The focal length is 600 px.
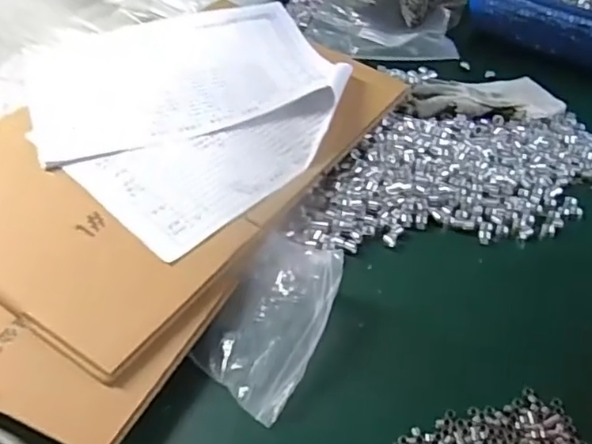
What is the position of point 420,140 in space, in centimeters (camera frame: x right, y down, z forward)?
(13.5, -8.8, 63.0)

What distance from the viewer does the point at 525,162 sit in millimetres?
624

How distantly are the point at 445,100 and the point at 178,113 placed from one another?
0.949 ft

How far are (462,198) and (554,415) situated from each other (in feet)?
0.760

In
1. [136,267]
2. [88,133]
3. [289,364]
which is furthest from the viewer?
[88,133]

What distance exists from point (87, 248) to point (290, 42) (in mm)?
336

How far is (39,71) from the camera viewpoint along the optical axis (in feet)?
2.285

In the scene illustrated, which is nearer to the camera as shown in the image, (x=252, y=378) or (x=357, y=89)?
(x=252, y=378)

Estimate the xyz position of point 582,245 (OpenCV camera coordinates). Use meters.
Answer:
(0.286, 0.024, 0.565)

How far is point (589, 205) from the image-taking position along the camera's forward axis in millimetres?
595

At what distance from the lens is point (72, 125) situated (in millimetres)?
619

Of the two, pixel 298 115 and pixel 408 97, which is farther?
pixel 408 97

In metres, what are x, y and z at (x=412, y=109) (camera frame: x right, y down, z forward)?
(0.134, -0.129, 0.669)

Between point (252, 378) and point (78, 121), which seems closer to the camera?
point (252, 378)

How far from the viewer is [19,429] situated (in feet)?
1.508

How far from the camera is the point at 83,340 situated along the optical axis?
1.575 ft

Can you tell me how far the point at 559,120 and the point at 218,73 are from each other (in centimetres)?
40.2

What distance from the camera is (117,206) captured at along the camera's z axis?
1.814ft

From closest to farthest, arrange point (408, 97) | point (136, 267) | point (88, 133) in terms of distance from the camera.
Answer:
point (136, 267) < point (88, 133) < point (408, 97)

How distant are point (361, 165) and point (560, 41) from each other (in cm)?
36.9

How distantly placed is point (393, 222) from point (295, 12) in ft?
1.283

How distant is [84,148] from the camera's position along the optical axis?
597 mm

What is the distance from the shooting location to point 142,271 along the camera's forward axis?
0.514 m
